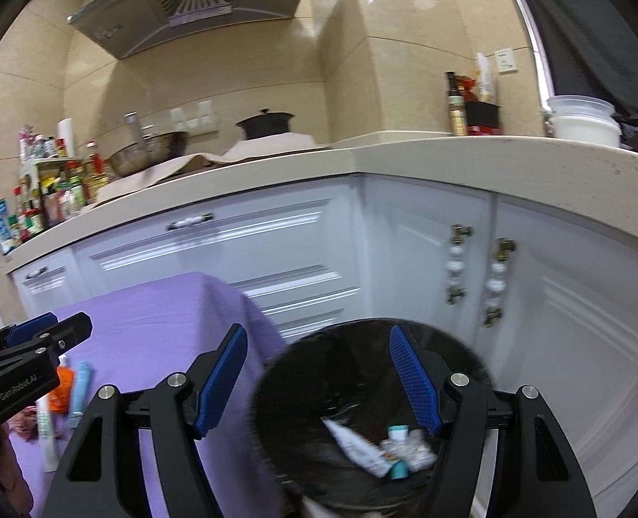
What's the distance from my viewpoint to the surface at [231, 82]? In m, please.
Somewhere near 0.896 m.
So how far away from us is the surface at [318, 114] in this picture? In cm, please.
104.5 cm.
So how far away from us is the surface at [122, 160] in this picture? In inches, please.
It's 23.7 in away.
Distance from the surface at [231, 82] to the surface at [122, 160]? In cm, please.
Just about 59.3 cm.
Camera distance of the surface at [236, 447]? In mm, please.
Somewhere near 184 mm.
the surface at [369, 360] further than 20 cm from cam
yes
